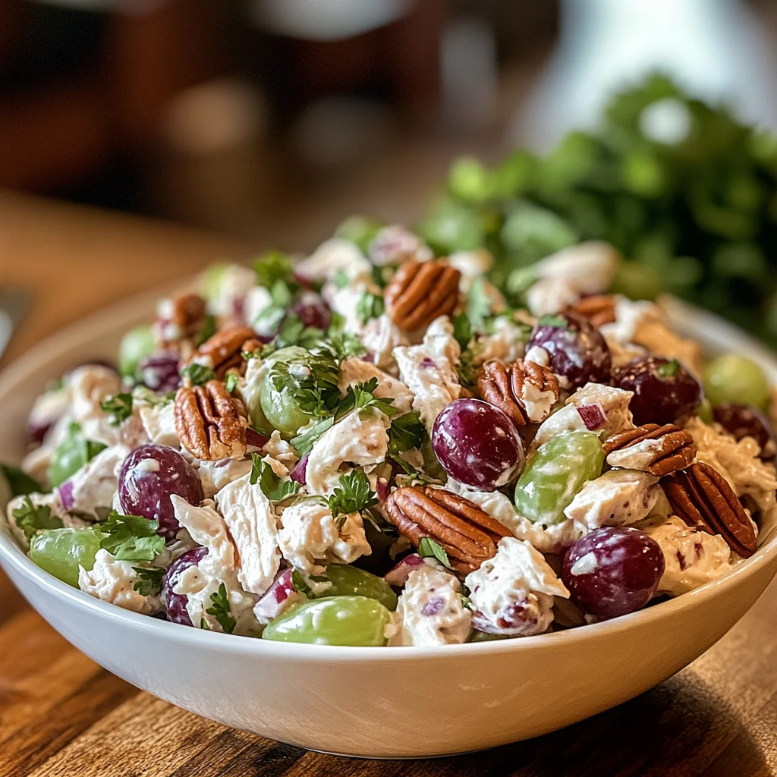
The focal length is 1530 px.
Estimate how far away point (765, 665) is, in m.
0.374
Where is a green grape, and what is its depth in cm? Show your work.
Position in the image: (331, 622)
Opposite edges: (265, 628), (389, 619)
Apparent span = √((389 − 265)² + (628 − 619)²) = 124 px
Actual span ≈ 2.6 cm
Depth = focal length × actual span / apparent span = 1530 × 2.6 / 124 = 32.1 cm
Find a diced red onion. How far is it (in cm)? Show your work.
Position in the image: (275, 596)
Opposite edges: (261, 617), (291, 570)
Apparent span = √((291 − 261)² + (617 − 570)²) = 56 px
Actual span ≈ 1.2 cm
Depth = focal length × actual span / apparent span = 1530 × 1.2 / 56 = 32.8 cm
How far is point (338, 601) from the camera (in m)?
0.316
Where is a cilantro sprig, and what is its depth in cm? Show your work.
Position in the image: (130, 538)
Opposite edges: (97, 527), (164, 547)
Apparent span = √((164 − 97)² + (547 − 527)²) = 70 px
Actual span ≈ 1.5 cm
Depth = focal length × actual span / apparent span = 1530 × 1.5 / 70 = 32.8 cm
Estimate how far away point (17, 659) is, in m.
0.388
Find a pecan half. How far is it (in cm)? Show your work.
Position in the image: (447, 524)
Opposite edges: (389, 496), (495, 549)
Apparent span = √((495 − 389)² + (549 − 496)²) = 119 px
Actual span ≈ 2.5 cm
Depth = focal length × actual span / apparent span = 1530 × 2.5 / 119 = 32.1 cm
